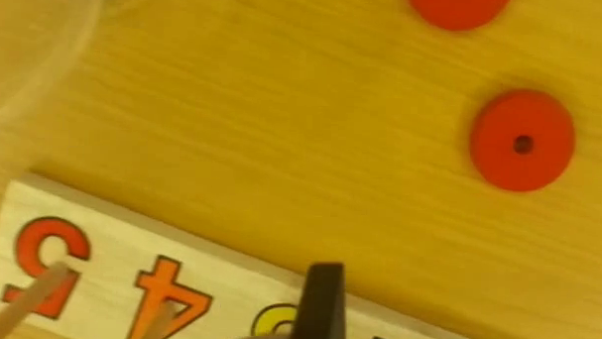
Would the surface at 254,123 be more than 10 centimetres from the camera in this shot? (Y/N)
Y.
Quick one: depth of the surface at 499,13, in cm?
24.6
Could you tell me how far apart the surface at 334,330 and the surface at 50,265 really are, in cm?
18.1
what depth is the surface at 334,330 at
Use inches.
5.2
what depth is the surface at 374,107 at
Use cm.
26.2
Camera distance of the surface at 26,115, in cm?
27.9
